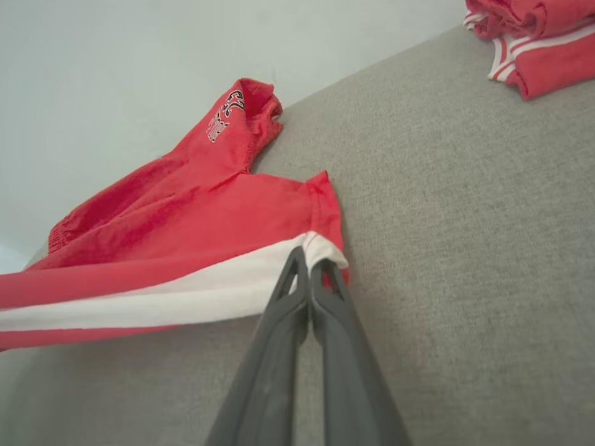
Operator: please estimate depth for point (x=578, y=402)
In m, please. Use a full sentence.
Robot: Point (x=578, y=402) has a depth from the camera of 0.087 metres.
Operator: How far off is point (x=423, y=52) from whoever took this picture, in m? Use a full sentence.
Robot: The distance from the camera to point (x=423, y=52) is 0.312 metres.
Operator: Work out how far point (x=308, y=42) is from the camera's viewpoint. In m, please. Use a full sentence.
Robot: The range from the camera to point (x=308, y=42) is 0.524 metres.
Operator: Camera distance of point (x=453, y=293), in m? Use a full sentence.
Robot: The distance between the lens and point (x=453, y=293) is 0.128 metres.
